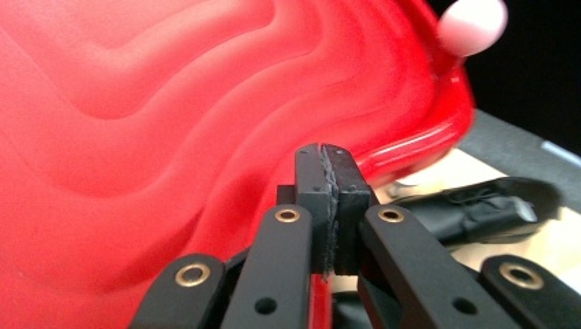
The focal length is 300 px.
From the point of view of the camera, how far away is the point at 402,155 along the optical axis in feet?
0.450

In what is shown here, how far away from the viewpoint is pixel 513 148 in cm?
138.0

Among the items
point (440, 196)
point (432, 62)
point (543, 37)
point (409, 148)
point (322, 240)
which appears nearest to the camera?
point (322, 240)

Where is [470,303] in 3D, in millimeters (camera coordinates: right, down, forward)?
(30, 23, 48)

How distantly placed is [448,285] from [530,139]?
178.8 cm

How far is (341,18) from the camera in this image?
0.171 metres

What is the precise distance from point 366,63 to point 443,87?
0.047 m

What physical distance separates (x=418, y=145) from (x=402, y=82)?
0.052 m

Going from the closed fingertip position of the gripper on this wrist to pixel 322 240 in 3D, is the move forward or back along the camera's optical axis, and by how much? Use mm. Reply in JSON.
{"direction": "back", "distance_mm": 30}

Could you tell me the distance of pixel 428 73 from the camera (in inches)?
7.14

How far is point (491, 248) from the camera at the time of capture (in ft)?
1.491

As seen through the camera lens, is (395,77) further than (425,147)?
Yes

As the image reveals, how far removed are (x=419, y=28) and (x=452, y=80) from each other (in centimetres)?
4.1

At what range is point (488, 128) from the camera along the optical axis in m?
1.445

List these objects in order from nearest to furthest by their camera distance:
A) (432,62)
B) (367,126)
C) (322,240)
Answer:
(322,240), (367,126), (432,62)

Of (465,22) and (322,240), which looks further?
(465,22)

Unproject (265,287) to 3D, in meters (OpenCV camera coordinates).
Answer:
(-0.004, 0.022, 0.053)

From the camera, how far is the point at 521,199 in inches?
15.60

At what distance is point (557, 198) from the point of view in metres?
0.414

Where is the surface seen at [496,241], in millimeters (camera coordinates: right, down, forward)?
(305, 115, 432)

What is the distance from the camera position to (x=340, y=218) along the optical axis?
3.26 inches

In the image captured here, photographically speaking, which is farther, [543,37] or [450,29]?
[543,37]

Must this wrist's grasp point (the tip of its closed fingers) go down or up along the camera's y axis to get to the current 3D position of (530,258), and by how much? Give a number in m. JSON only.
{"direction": "down", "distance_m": 0.139}

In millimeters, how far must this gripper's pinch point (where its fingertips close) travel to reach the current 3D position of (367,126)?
63

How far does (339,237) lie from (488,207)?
0.396 metres

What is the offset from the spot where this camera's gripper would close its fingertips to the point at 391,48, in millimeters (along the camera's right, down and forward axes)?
(51, -76, 65)

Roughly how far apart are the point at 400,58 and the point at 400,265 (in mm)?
155
